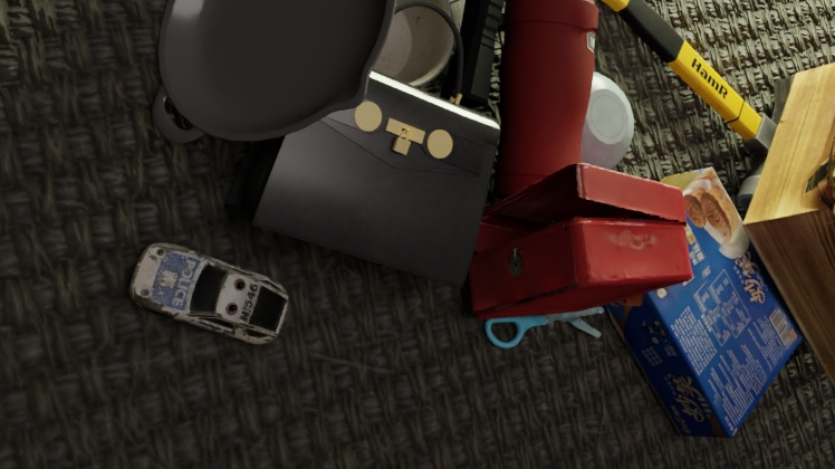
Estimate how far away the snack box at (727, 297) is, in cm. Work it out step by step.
Edges: (662, 181), (769, 386)
Physical size ≈ 22.2 cm
Size in pixels = √((769 - 662)² + (386 - 181)²) = 231 px
Focal length ≈ 1020 px
Distance = focal length × physical size / size in pixels = 1020 × 22.2 / 231 = 98.0 cm
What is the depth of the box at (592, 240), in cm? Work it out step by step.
Edges: (468, 266), (687, 242)
Physical size ≈ 18.1 cm
Size in pixels = √((687 - 468)² + (266 - 242)²) = 220 px
Distance = focal length × physical size / size in pixels = 1020 × 18.1 / 220 = 83.9 cm
